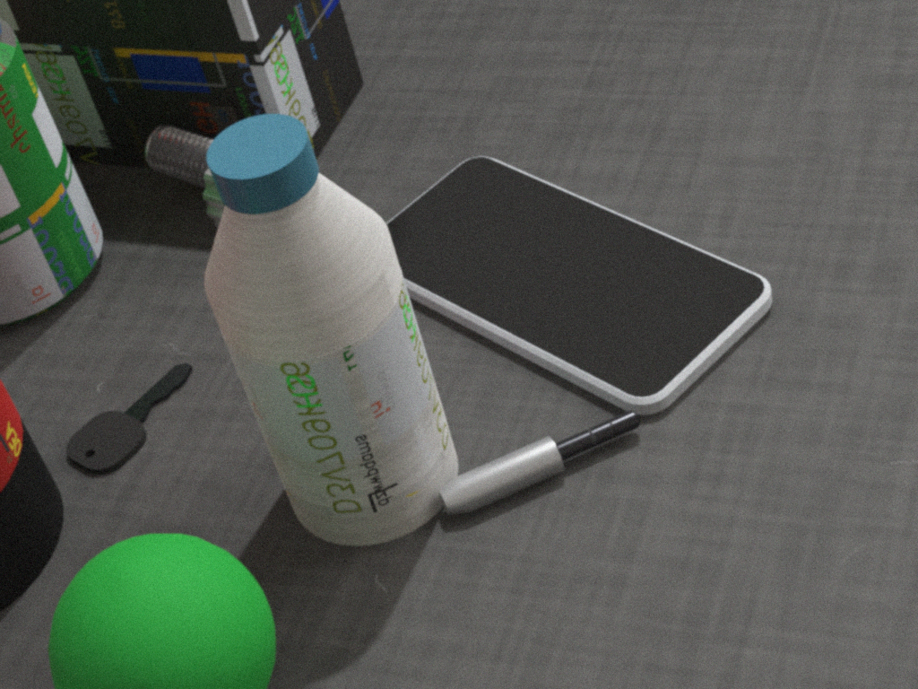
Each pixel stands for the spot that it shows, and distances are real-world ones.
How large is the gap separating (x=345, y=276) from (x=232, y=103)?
0.729ft

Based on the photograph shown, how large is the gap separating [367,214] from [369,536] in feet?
0.37

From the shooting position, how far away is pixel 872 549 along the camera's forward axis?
1.809 feet

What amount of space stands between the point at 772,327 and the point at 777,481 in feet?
0.23

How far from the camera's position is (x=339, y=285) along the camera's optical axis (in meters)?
0.53

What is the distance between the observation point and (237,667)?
20.30 inches

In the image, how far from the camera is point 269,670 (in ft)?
1.75

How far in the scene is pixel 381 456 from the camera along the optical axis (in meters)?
0.57

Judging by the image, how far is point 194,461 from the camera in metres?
0.64

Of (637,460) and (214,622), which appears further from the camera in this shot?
(637,460)

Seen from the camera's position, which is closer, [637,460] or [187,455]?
[637,460]

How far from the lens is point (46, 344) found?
704 mm

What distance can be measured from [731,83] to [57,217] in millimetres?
274

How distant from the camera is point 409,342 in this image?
1.836ft

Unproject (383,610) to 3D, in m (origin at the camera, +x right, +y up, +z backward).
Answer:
(-0.024, -0.084, -0.574)

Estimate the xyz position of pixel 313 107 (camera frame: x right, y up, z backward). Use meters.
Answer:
(-0.060, 0.098, -0.748)

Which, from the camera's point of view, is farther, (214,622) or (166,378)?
(166,378)

